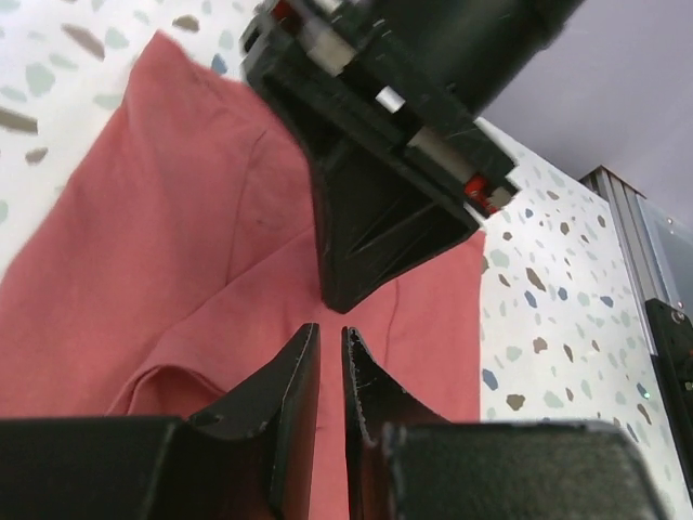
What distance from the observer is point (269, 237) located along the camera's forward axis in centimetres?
24.4

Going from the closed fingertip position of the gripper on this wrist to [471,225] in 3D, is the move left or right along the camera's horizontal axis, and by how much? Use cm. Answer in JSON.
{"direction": "right", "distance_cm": 5.3}

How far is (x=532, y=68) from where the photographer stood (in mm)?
461

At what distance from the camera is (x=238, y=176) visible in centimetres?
25.2

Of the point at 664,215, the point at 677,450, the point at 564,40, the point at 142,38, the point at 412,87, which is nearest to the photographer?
the point at 412,87

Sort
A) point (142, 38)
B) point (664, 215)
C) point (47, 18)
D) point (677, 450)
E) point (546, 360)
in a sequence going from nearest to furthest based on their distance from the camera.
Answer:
point (47, 18)
point (142, 38)
point (546, 360)
point (677, 450)
point (664, 215)

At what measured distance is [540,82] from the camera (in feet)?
1.55

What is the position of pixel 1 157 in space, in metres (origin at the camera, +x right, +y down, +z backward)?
(-0.165, -0.050, -0.196)

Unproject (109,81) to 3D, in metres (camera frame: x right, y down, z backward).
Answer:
(-0.142, -0.106, -0.244)

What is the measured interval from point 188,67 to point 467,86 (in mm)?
213

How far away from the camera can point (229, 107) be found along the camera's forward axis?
275mm

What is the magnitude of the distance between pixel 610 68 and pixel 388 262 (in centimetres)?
43.0

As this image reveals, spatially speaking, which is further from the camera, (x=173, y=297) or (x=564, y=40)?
(x=564, y=40)

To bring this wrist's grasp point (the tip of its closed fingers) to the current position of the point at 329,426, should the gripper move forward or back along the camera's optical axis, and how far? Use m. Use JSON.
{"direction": "forward", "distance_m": 0.062}

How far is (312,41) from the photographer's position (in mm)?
106

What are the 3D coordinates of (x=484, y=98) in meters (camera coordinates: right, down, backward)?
(0.042, -0.053, -0.135)

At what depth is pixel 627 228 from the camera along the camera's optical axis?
527 millimetres

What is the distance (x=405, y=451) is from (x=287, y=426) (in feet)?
0.16

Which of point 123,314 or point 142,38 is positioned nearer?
point 123,314

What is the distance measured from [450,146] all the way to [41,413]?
0.18m

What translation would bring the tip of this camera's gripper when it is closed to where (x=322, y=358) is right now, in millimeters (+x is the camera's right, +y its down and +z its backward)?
(-8, 26, -76)

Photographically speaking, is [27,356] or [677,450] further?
[677,450]

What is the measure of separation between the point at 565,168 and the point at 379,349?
0.46 meters

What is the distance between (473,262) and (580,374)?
0.451 feet

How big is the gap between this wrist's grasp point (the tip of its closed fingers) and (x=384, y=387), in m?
0.06

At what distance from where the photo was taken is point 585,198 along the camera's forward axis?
0.51 m

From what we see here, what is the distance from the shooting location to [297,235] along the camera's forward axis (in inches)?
9.98
